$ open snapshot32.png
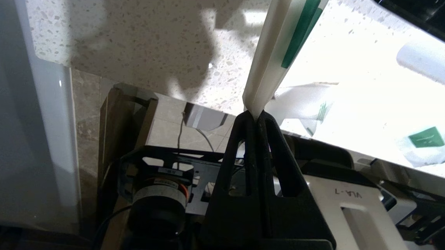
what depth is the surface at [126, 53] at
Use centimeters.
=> Roughly 24.4 cm
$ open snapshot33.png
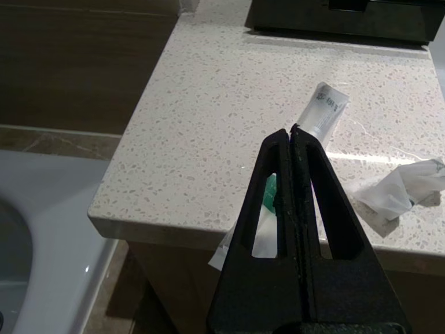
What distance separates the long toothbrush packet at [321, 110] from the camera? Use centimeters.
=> Roughly 34.5 cm
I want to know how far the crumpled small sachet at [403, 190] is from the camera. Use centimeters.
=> Roughly 27.3 cm
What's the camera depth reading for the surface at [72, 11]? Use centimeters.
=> Roughly 52.1 cm
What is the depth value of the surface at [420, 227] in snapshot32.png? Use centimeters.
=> Roughly 56.6 cm
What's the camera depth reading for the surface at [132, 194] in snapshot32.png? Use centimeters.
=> Roughly 43.7 cm
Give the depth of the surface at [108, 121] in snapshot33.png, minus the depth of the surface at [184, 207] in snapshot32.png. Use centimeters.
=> 29.3 cm
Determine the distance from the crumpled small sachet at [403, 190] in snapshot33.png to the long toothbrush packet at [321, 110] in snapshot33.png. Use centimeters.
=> Roughly 11.0 cm
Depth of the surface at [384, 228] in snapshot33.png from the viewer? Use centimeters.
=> Roughly 27.9 cm
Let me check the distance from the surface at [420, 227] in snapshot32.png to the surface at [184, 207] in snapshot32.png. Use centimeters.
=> Roughly 56.5 cm
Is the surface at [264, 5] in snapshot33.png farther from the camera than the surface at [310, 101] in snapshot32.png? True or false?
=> True
